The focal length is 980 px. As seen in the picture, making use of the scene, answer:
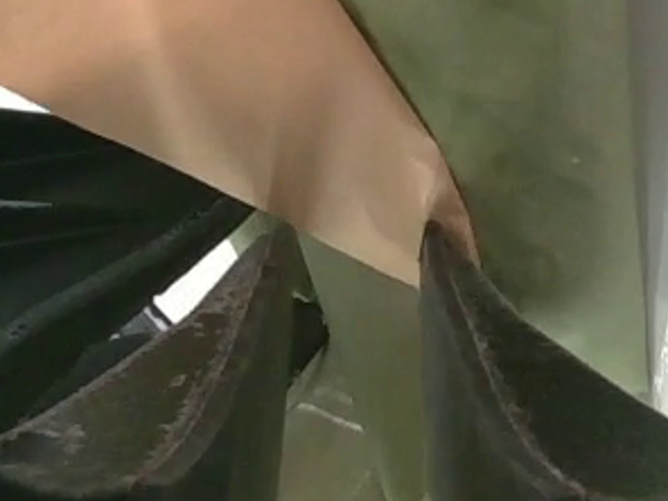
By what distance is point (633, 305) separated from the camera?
144 millimetres

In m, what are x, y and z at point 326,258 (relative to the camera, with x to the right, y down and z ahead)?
(-0.001, 0.001, 0.157)

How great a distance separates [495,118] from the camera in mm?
137

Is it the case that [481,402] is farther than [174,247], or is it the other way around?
[174,247]

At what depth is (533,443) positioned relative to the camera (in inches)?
2.97

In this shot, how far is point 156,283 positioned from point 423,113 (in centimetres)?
5.6

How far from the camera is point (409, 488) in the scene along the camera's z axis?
184mm

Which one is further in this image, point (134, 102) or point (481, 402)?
point (134, 102)

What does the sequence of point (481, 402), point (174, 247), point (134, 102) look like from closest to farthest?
point (481, 402), point (134, 102), point (174, 247)

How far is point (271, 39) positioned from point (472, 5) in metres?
0.03

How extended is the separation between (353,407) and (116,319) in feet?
0.15

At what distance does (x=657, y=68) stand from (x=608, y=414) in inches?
2.13

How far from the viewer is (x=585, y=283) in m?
0.15

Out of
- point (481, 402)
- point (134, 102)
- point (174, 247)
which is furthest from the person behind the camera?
point (174, 247)

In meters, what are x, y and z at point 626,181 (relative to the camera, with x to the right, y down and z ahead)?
(0.040, -0.009, 0.131)

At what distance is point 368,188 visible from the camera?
14.4 cm

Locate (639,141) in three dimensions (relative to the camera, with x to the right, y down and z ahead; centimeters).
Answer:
(4.1, -1.5, 12.8)

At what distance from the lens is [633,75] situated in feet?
0.41

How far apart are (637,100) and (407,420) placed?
0.243 feet

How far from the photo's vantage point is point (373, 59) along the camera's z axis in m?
0.14

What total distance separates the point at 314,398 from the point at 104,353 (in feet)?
0.13

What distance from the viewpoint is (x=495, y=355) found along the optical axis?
9.8 centimetres
